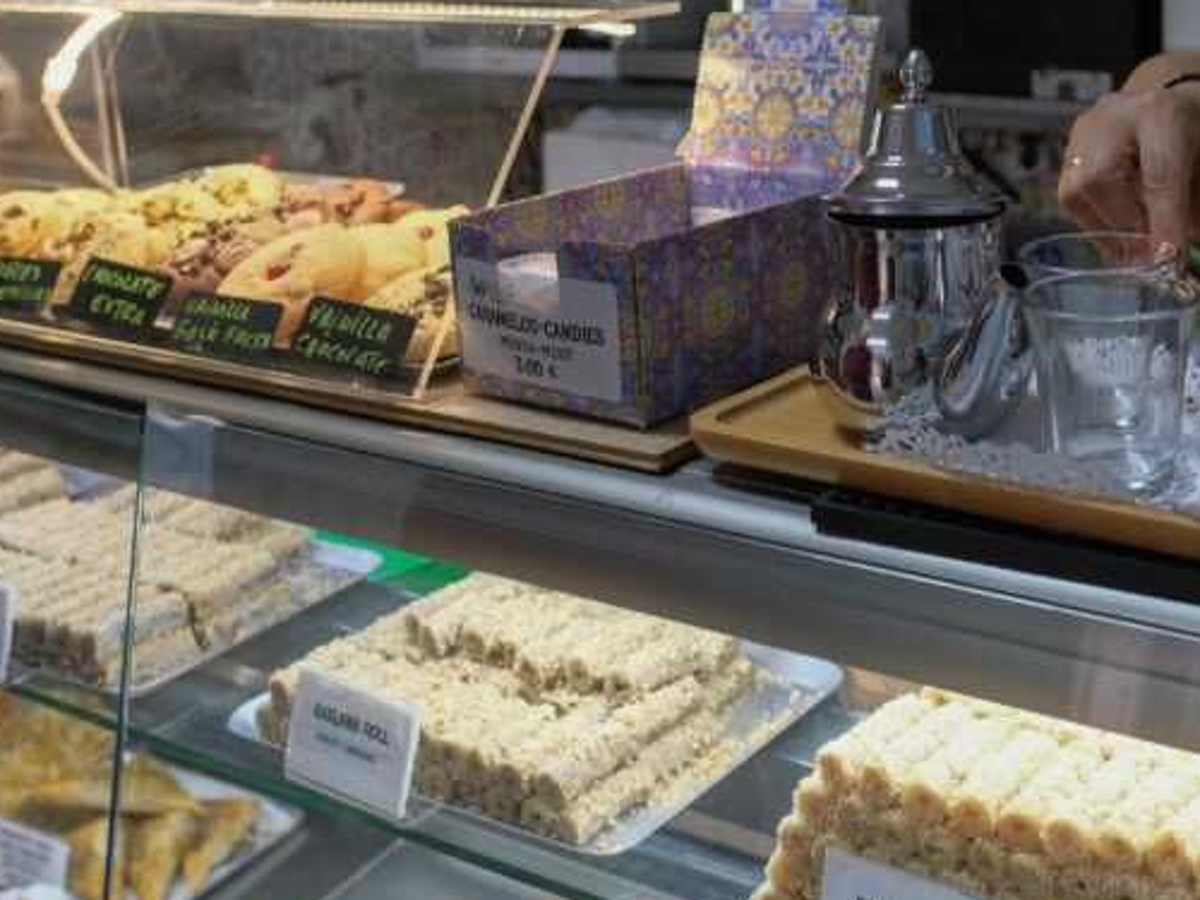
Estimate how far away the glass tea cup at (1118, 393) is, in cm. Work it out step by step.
Edge pixels: (1128, 269), (1128, 492)
Physical size ~ 13.8 cm
Apparent size = 492 - 269 = 223 px
Focal length ~ 1870 px
Distance = focal length * physical size / apparent size = 1870 * 13.8 / 223 = 115.7 cm
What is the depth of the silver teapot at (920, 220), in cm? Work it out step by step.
Edge pixels: (908, 52), (876, 429)
Physical size ~ 25.1 cm
Apparent size = sqrt((908 - 876)**2 + (429 - 52)**2) = 378 px
Distance = focal length * physical size / apparent size = 1870 * 25.1 / 378 = 124.2 cm
